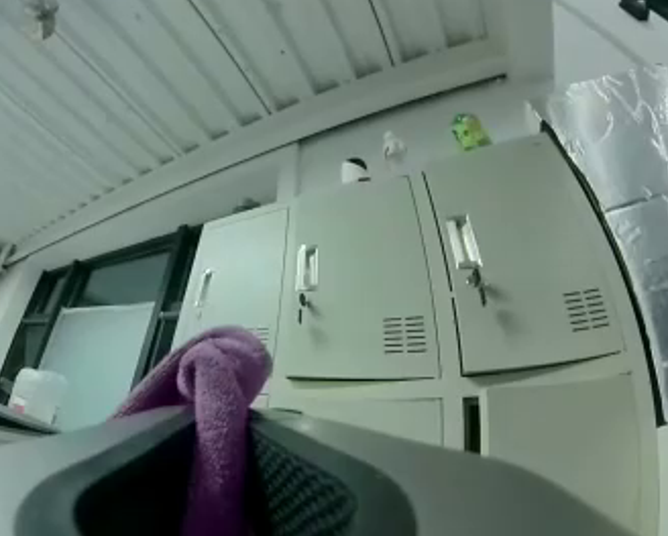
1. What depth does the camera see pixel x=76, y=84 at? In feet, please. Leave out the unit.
4.0
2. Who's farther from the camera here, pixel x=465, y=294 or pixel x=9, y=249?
pixel x=9, y=249
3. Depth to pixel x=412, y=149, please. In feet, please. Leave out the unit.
4.4
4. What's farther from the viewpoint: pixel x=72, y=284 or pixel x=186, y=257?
pixel x=72, y=284
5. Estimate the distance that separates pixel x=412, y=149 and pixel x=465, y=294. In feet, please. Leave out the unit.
3.2
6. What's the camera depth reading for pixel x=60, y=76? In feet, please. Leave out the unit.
3.7
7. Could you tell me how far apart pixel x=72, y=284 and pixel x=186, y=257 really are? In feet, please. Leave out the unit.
5.6
